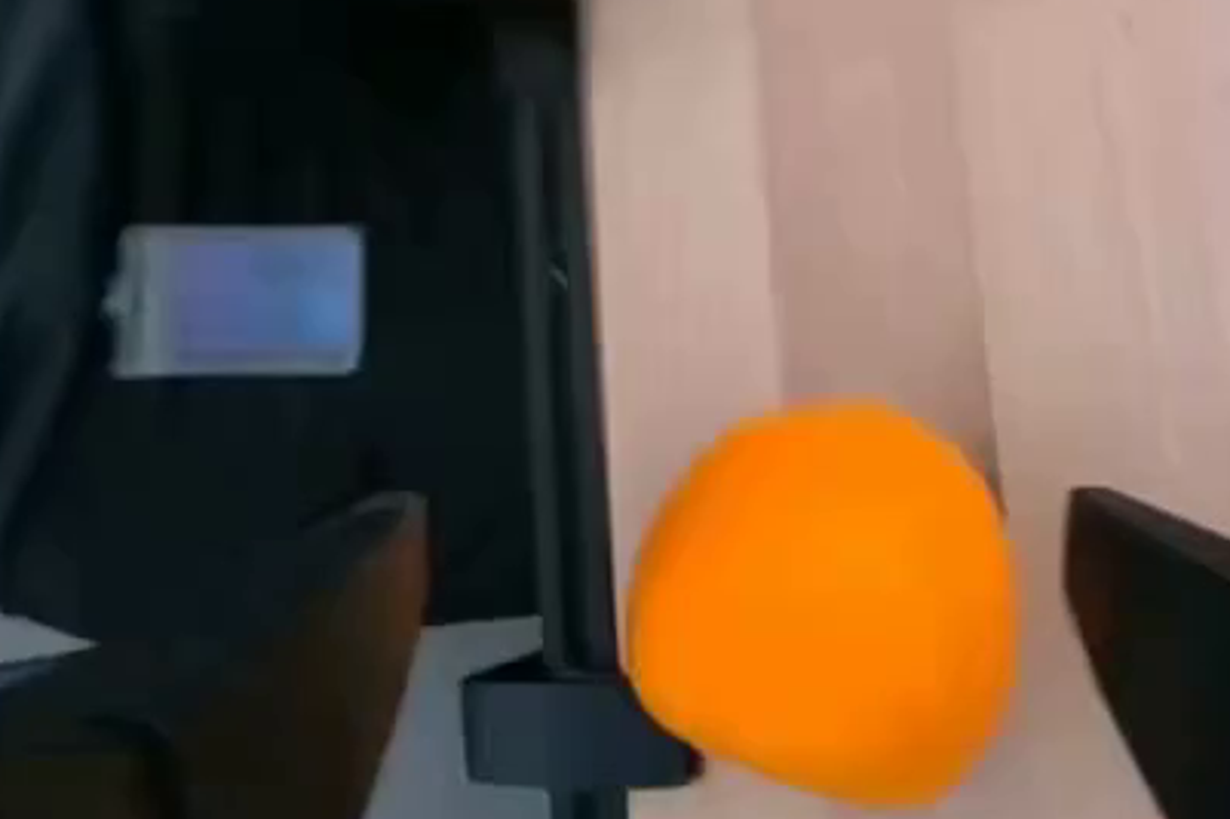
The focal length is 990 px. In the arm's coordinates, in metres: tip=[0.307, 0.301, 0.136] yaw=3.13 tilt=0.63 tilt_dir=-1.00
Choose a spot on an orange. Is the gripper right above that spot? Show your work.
Orange: pixel (826, 608)
Going straight down, the gripper lands at: (864, 526)
Error right in the picture ≈ -0.008 m
Error up in the picture ≈ -0.014 m
Picture right, in the arm's axes = (cos(yaw), sin(yaw)) = (cos(3.13), sin(3.13)) = (-1.000, 0.012)
Picture up, in the arm's axes = (-sin(yaw), cos(yaw)) = (-0.012, -1.000)
Move = error right × picture right + error up × picture up = -0.008 × (-1.000, 0.012) + (-0.014) × (-0.012, -1.000) = (0.008, 0.014) m
New position = tip + move = (0.307, 0.301) + (0.008, 0.014) = (0.315, 0.315) m
Length of the move = √(0.008² + 0.014²) = 0.016 m
Lined up (within 0.02 m)? 0.016 < 0.02, so yes
